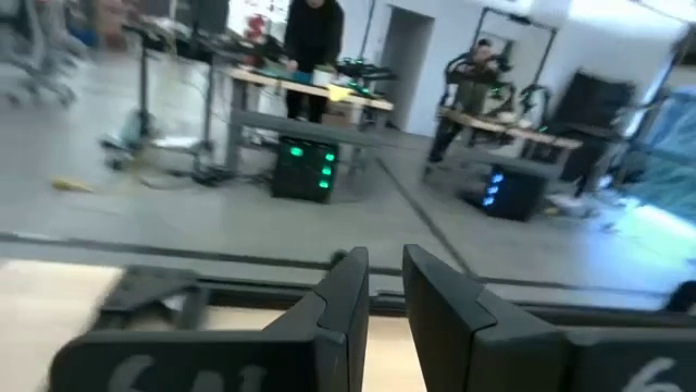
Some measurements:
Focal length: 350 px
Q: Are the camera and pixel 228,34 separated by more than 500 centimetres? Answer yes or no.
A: No
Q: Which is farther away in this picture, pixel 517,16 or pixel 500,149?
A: Pixel 517,16
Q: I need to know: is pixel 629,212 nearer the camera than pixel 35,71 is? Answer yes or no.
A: No
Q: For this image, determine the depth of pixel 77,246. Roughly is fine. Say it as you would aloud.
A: One hundred seventy centimetres
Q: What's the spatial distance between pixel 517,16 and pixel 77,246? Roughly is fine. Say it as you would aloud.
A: Five hundred fifty-five centimetres
